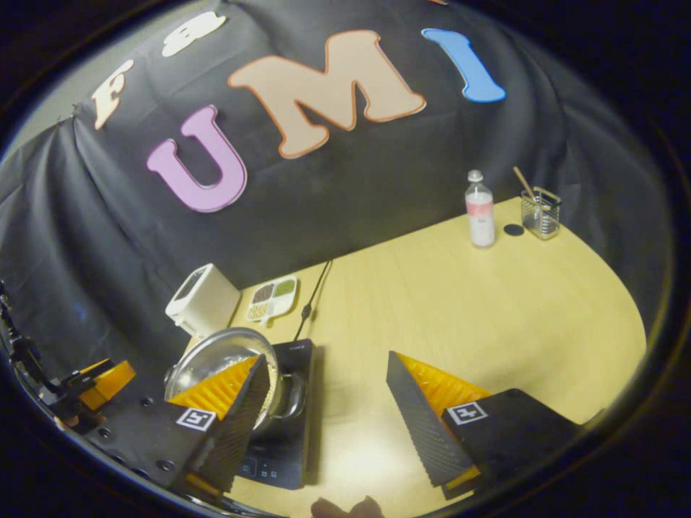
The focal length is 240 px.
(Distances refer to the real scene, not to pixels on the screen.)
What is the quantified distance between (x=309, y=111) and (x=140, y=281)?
821 millimetres

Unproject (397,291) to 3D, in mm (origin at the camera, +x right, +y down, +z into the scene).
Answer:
(112, 78, 478)

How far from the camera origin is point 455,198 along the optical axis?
564mm

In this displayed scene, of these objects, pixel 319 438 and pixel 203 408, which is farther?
pixel 319 438

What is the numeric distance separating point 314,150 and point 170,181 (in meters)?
0.405

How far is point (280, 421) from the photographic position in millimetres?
260

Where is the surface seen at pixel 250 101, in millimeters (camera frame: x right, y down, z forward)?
(-204, -417, 379)

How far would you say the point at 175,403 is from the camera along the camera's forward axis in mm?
60

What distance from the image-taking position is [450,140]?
46.1cm

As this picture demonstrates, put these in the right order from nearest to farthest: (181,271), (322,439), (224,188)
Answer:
(322,439) → (224,188) → (181,271)

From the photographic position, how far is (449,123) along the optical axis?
1.416ft

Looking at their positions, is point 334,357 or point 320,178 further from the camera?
point 320,178

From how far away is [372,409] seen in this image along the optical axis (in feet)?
0.921

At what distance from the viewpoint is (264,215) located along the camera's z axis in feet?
1.871

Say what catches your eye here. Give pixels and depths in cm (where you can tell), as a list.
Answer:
- wire holder (540, 214)
- wooden table (475, 309): 36.2 cm
- small bottle (480, 219): 42.0 cm
- pot (209, 360): 33.5 cm
- cooktop (288, 446)

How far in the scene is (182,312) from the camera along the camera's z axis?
1.493 feet

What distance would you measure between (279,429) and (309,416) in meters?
0.065

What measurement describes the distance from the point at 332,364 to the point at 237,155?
0.565 meters
